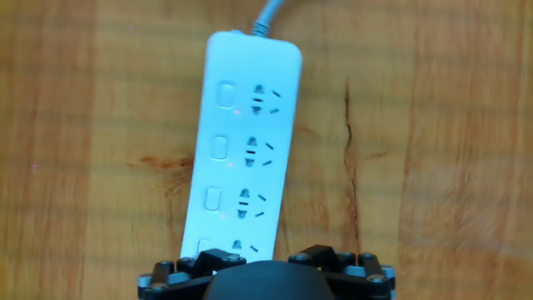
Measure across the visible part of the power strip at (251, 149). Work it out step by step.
Real span ≈ 7.4 cm
Edge pixels: (196, 142), (288, 154)
Span in the image = √((288 - 196)² + (154 - 142)²) = 93 px
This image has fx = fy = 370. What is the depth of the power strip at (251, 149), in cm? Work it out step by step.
Depth = focal length × real span / span in the image = 370 × 7.4 / 93 = 29.4 cm
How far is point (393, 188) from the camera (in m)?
0.343
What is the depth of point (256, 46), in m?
0.298
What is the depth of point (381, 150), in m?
0.340
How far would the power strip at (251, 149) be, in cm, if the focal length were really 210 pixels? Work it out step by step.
Depth = focal length × real span / span in the image = 210 × 7.4 / 93 = 16.7 cm
